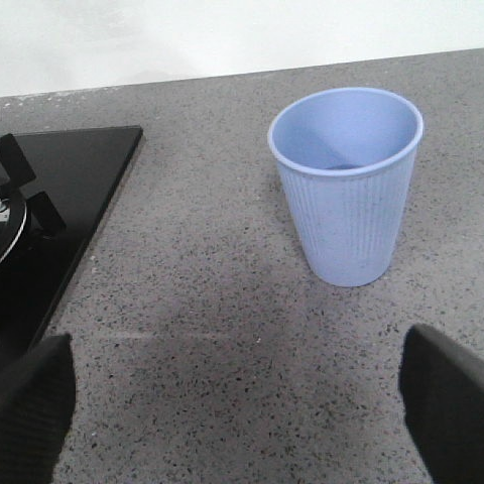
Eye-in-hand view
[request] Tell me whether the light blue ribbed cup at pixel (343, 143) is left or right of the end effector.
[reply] Right
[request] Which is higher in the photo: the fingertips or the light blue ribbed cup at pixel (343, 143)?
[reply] The light blue ribbed cup at pixel (343, 143)
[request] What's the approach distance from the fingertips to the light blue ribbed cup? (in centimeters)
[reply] 21.7 cm
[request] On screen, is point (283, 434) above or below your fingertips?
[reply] Below
